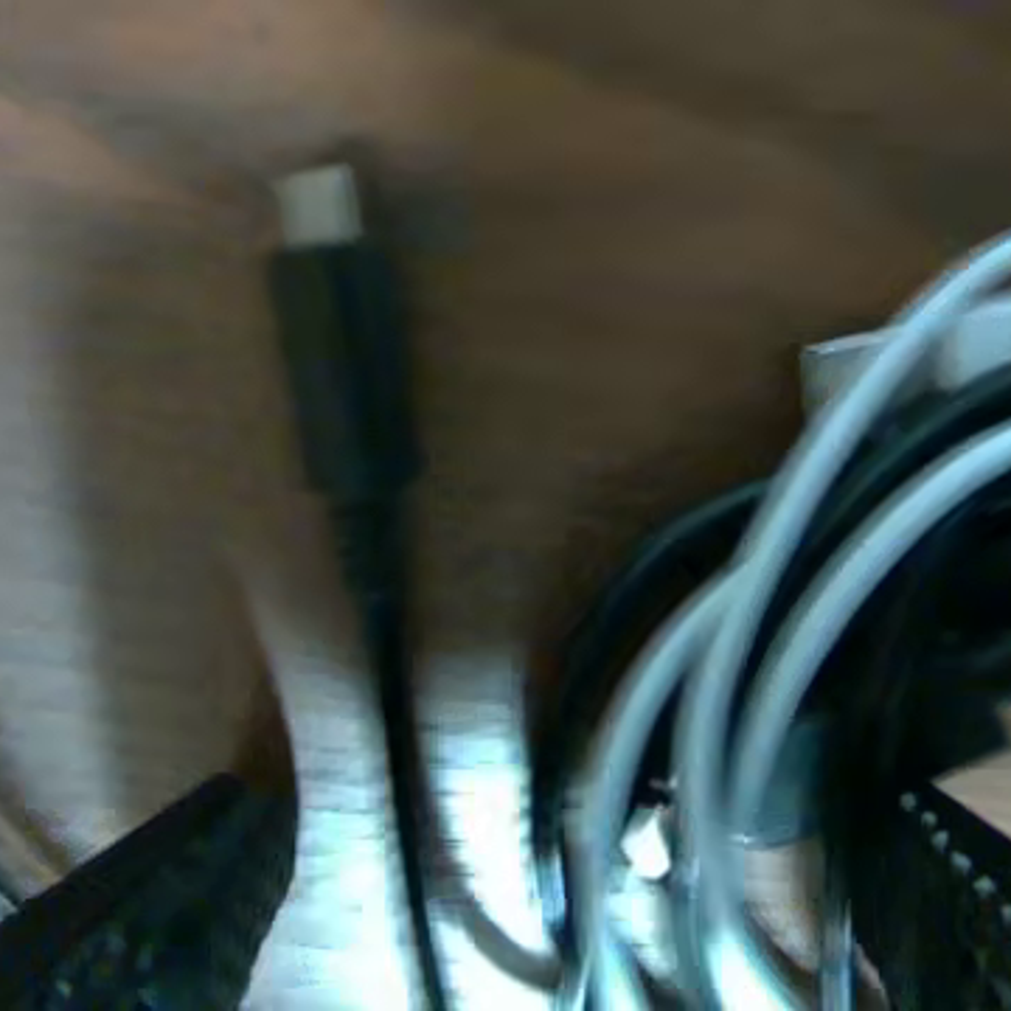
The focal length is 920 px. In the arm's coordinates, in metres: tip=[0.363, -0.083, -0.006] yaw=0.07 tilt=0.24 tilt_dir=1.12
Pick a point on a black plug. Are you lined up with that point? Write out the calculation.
Black plug: at (335, 335)
Going straight down, the gripper lands at: (562, 829)
Offset right in the picture ≈ -0.021 m
Offset up in the picture ≈ 0.051 m
Picture right, in the arm's axes = (cos(yaw), sin(yaw)) = (cos(0.07), sin(0.07)) = (0.998, 0.070)
Picture up, in the arm's axes = (-sin(yaw), cos(yaw)) = (-0.070, 0.998)
Move = offset right × picture right + offset up × picture up = -0.021 × (0.998, 0.070) + 0.051 × (-0.070, 0.998) = (-0.025, 0.049) m
Target = tip + move = (0.363, -0.083) + (-0.025, 0.049) = (0.338, -0.034) m
Length of the move = √((-0.025)² + 0.049²) = 0.055 m
Lined up (within 0.02 m)? 0.055 ≥ 0.02, so no
